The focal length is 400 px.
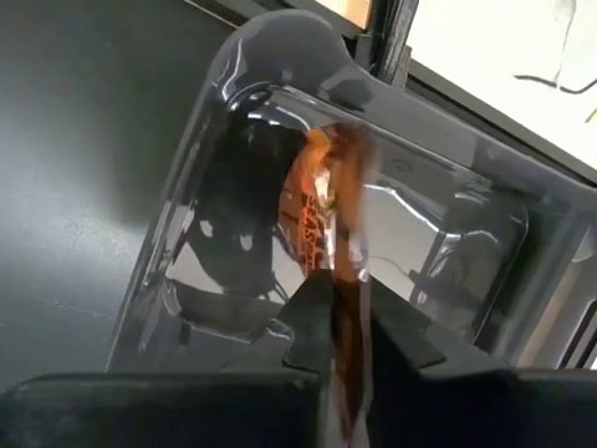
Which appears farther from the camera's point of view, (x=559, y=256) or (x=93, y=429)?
(x=559, y=256)

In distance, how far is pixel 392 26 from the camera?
0.536 feet

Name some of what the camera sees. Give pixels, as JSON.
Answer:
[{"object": "orange-red packet", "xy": [328, 212]}]

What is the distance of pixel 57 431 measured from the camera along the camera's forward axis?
1.30 inches

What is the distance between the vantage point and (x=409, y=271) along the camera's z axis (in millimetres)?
237

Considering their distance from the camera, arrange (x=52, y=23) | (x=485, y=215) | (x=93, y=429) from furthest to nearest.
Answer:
(x=485, y=215) → (x=52, y=23) → (x=93, y=429)

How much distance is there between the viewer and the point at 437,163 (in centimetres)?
21.7

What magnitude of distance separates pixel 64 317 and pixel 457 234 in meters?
0.23

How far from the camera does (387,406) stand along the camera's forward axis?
7.3 centimetres

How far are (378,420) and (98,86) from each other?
0.675ft

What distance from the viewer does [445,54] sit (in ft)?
0.61

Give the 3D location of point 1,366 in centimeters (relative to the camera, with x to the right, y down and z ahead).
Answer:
(-16.0, 7.7, 21.6)

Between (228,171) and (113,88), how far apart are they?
75 millimetres

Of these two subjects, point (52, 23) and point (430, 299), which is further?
point (430, 299)

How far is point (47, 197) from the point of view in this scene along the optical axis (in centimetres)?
20.8

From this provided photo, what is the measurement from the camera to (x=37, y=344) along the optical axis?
218 mm

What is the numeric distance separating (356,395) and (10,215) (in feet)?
0.67

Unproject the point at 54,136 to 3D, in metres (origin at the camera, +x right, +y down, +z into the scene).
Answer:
(-0.125, -0.045, 0.205)
